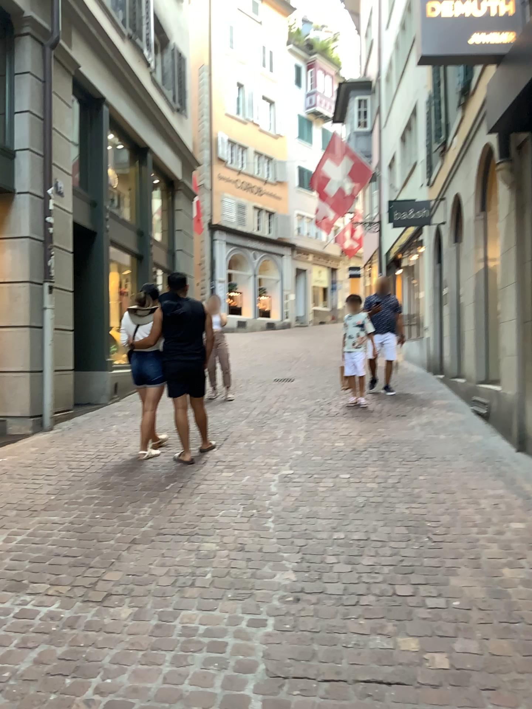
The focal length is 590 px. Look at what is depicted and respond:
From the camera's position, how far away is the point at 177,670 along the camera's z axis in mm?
2131

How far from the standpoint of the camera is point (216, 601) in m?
2.61

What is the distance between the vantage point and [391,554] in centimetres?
306

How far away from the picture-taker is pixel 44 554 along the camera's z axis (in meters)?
3.15

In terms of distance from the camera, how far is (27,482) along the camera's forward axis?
440 centimetres

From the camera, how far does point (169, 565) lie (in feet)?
9.78

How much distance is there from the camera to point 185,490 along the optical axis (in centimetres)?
421

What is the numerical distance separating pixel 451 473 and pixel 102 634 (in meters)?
2.90

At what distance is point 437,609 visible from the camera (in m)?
2.50

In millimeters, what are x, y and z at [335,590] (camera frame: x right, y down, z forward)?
(321, 1108, 2689)

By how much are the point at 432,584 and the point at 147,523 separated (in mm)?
1704

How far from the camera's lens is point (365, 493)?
13.3 ft

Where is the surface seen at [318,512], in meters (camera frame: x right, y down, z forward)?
(0.34, 1.04, 3.69)

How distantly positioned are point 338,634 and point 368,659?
0.19m

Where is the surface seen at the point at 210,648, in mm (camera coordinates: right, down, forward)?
(-208, 1157, 2264)
